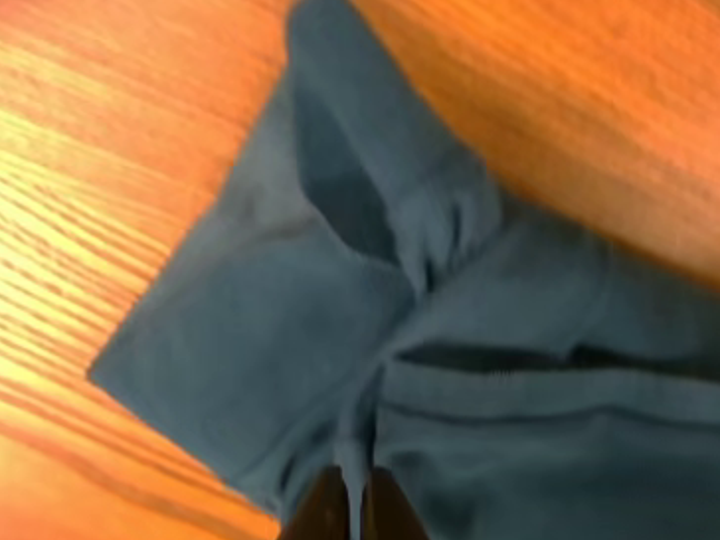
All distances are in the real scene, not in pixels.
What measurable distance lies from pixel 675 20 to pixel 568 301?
0.108m

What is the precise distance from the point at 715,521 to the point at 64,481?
292 millimetres

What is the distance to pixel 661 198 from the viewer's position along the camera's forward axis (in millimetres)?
250

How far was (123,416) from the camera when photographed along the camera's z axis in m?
0.272

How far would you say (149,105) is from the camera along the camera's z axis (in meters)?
0.223

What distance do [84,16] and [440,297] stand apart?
157mm

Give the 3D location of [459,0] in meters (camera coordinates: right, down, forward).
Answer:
(0.034, -0.091, 0.217)

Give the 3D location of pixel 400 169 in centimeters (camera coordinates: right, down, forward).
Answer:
(1.4, -3.5, 22.6)

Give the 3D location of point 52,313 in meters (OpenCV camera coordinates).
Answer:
(-0.120, 0.017, 0.251)

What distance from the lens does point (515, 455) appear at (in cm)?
26.9

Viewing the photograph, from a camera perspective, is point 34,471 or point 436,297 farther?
point 34,471

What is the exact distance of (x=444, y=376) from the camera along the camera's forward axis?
255 millimetres

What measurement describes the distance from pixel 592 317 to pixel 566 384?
0.029m

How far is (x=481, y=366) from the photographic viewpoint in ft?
0.853

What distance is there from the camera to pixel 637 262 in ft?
0.847

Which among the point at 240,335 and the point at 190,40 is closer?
the point at 190,40

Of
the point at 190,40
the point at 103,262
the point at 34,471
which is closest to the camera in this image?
the point at 190,40

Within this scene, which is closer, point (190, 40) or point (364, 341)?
point (190, 40)

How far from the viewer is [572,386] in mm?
260

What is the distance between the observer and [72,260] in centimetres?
24.3

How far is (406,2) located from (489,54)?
3.4 cm

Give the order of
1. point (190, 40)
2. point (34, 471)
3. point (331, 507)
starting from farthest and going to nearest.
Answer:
point (34, 471), point (190, 40), point (331, 507)

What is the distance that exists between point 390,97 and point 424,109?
0.013m
